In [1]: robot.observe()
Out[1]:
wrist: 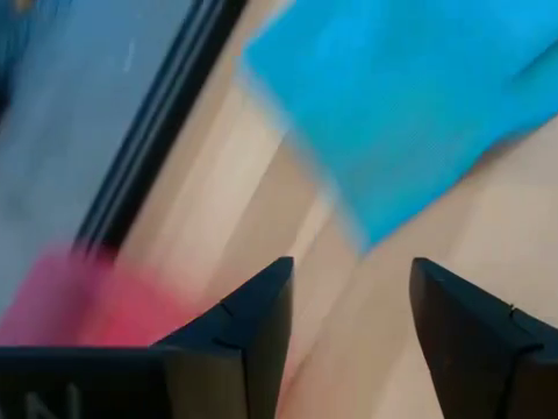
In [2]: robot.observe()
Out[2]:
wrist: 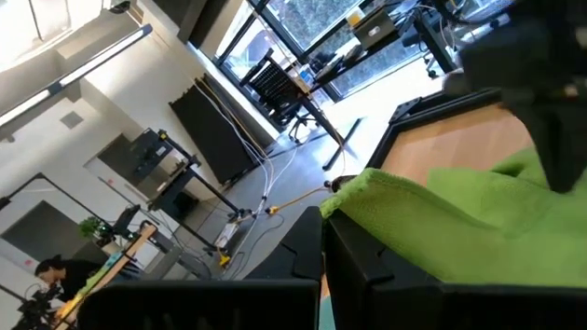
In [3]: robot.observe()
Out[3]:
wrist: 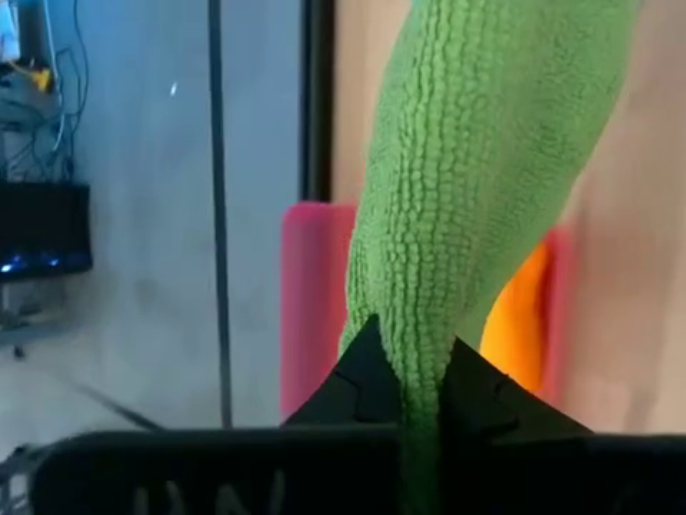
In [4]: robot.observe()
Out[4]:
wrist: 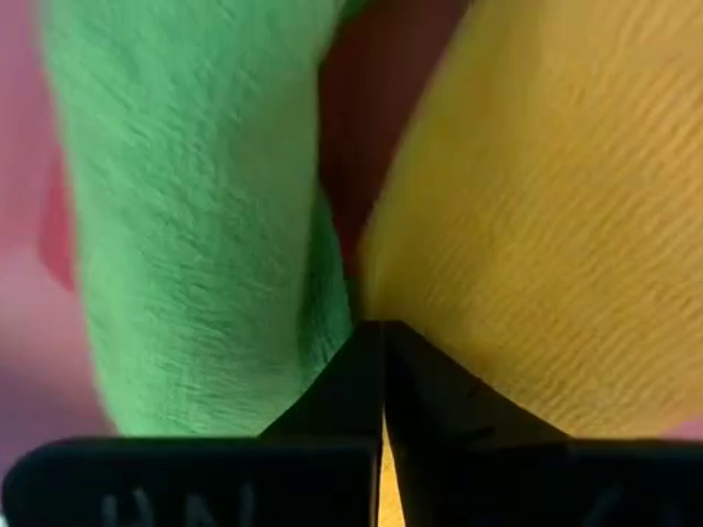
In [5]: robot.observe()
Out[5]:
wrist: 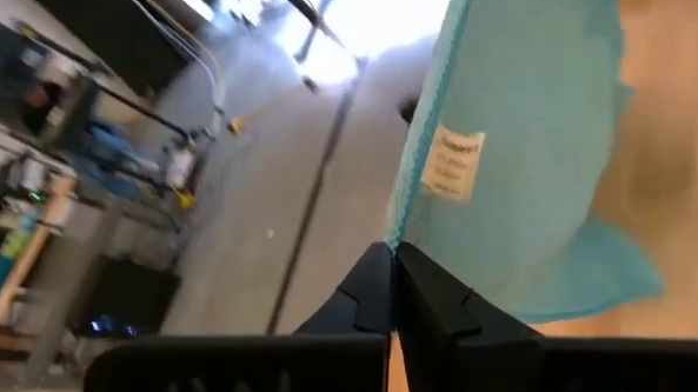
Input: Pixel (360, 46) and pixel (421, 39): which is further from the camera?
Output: pixel (360, 46)
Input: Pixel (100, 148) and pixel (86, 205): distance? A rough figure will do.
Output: around 56 centimetres
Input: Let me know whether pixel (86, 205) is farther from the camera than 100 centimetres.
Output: yes
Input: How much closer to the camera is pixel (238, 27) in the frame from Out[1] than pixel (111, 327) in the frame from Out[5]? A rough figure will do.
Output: 215 centimetres
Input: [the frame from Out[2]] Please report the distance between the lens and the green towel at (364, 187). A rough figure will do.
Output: around 10 centimetres
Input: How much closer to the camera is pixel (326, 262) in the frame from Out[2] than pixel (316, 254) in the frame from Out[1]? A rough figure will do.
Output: 15 centimetres
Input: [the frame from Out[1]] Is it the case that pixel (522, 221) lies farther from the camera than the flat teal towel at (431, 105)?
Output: no
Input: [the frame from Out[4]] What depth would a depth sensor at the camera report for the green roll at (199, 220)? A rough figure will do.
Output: around 10 centimetres
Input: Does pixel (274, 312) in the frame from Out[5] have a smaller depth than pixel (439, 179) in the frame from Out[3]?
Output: no
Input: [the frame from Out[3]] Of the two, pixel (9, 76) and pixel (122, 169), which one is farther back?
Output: pixel (9, 76)
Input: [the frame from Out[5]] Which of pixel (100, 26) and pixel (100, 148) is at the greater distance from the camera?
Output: pixel (100, 26)
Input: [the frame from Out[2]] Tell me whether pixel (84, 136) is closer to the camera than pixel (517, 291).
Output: no
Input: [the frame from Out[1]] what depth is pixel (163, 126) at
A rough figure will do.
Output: around 32 centimetres
